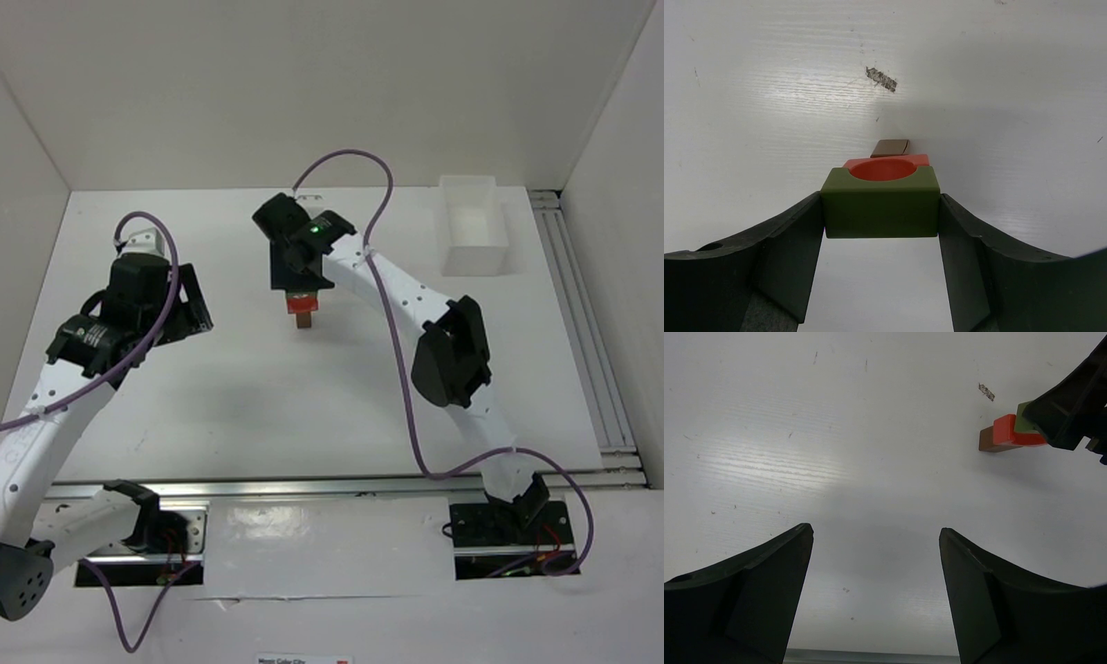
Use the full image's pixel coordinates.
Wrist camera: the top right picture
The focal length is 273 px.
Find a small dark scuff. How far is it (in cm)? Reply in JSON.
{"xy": [881, 79], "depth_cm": 24.2}
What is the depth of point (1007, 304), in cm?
6.1
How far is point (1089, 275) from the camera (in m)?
0.04
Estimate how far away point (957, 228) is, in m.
0.10
